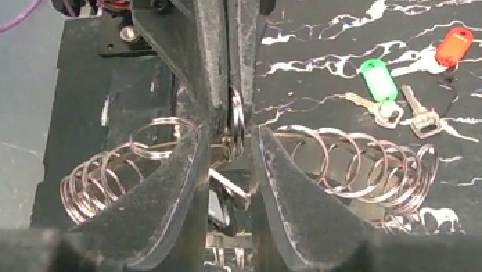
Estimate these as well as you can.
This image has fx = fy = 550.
If a robot misplaced the red key seen at (457, 40) onto the green key seen at (382, 89)'s location, which direction in the image fixes it, left or right?
=> right
Suppose the planner flips the frame vertically. Which side, right or left, holds the red key seen at (457, 40)?
=> right
To slide the silver key seen at (425, 124) away from the centre of the photo, which side of it should I push, right or left?
=> left
If I flick the green key seen at (382, 89) sideways toward whichever left-or-right border of the image is farthest, does it go left or right?
=> left
